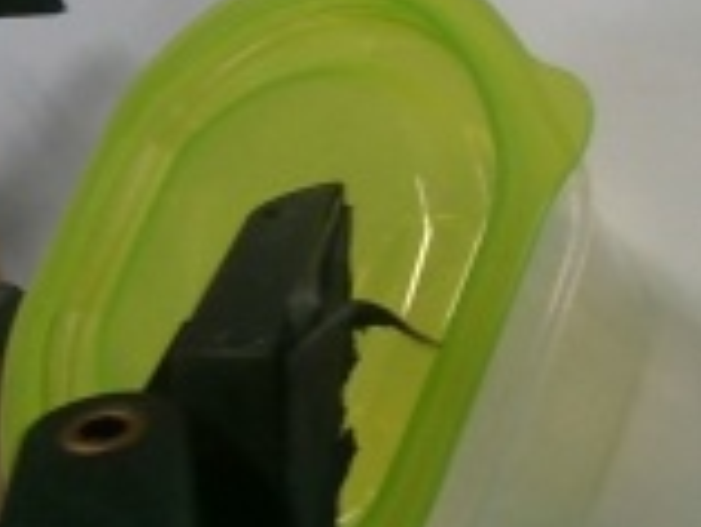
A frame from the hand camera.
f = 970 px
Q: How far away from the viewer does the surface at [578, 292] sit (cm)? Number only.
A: 17.4
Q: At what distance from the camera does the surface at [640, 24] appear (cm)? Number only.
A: 18.4
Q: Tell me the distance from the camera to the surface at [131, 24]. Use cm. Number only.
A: 32.4
